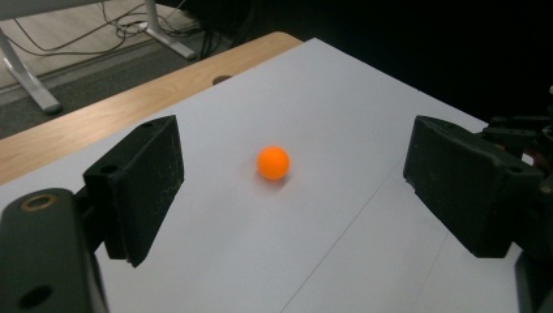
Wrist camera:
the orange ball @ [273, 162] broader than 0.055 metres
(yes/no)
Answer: no
